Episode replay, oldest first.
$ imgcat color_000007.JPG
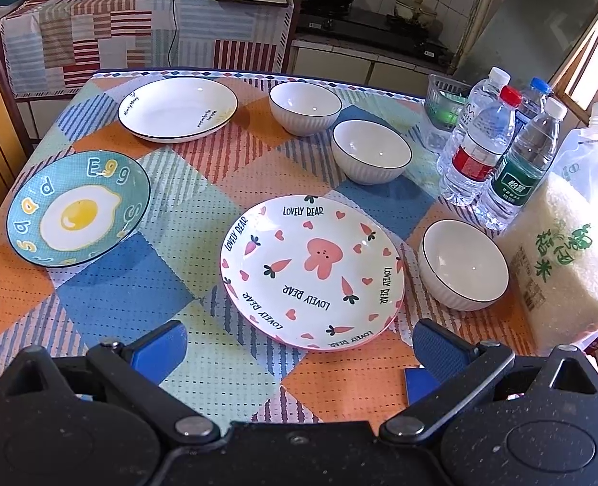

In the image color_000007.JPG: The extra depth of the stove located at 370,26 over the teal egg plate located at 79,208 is 938 mm.
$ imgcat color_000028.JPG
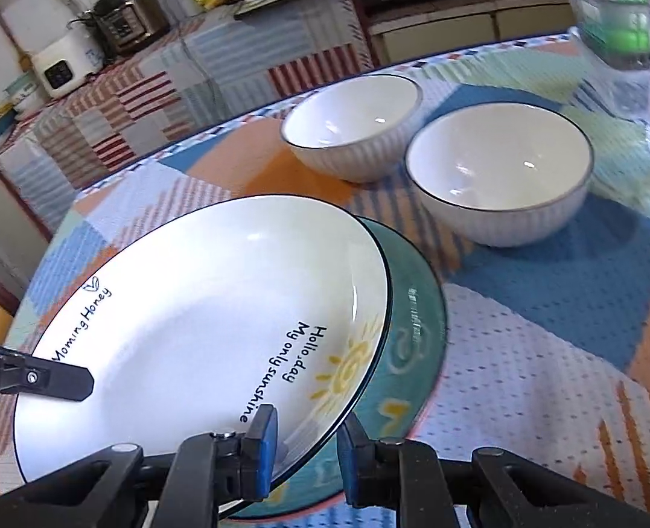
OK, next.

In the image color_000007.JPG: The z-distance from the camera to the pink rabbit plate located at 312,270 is 413 mm.
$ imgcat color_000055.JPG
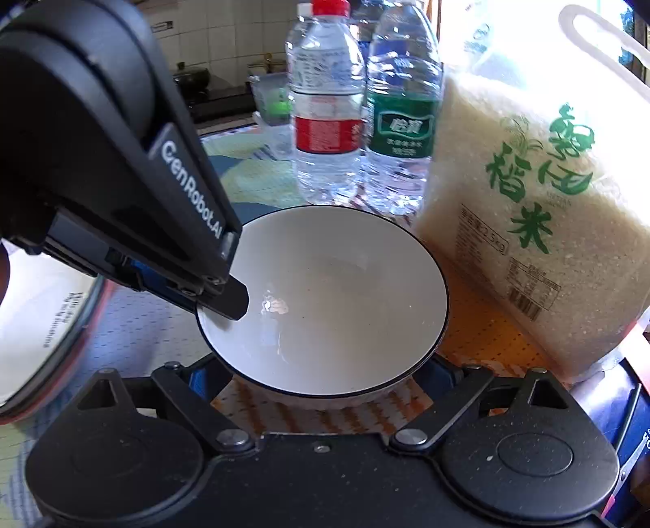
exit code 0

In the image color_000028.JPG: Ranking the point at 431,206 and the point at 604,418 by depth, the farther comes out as the point at 431,206.
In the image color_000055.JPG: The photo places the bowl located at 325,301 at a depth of 166 mm.
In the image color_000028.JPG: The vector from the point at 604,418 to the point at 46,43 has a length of 2078 mm.
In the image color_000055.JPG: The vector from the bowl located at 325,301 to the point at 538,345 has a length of 160 mm.
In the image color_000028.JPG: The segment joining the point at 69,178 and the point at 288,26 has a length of 952 mm.
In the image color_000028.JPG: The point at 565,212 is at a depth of 233 mm.
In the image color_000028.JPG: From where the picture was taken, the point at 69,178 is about 1453 mm away.
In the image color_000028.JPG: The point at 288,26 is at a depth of 1143 mm.
